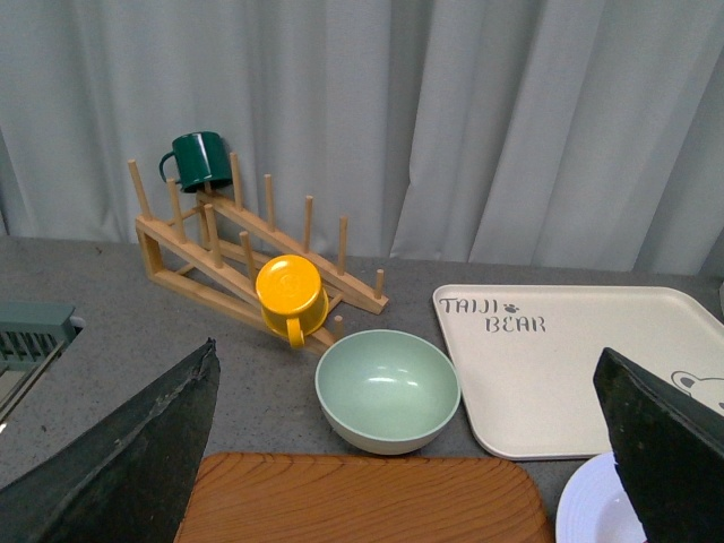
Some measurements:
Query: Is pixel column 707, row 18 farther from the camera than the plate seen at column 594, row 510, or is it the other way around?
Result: Pixel column 707, row 18
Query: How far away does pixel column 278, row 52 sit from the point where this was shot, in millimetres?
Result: 569 millimetres
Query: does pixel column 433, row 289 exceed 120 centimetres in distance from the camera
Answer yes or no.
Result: No
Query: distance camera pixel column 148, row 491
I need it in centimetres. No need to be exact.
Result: 7 centimetres
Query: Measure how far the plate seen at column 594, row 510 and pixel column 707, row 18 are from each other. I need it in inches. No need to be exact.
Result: 22 inches
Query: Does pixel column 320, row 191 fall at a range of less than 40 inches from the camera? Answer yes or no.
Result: Yes
